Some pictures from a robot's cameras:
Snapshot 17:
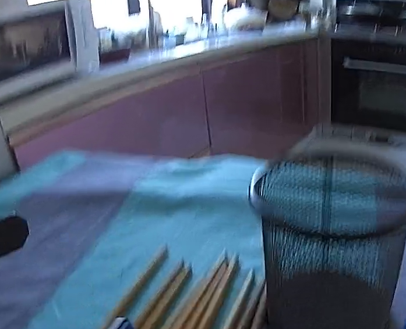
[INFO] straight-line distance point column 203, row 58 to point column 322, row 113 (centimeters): 144.8
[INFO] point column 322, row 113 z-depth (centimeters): 241.0
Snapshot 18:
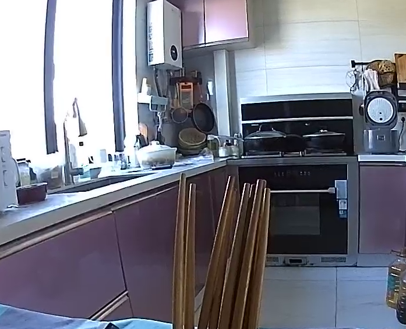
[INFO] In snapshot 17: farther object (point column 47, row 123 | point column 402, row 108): point column 402, row 108
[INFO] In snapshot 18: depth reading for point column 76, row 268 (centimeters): 101.8
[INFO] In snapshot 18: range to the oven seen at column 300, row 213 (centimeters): 236.2
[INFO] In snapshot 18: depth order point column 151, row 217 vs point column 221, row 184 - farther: point column 221, row 184
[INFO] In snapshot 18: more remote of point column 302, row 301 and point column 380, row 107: point column 380, row 107
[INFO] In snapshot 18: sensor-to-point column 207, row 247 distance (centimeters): 216.5
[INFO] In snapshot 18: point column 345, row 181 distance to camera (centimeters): 222.8
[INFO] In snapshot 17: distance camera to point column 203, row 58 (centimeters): 122.5
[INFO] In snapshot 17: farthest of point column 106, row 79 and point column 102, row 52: point column 102, row 52
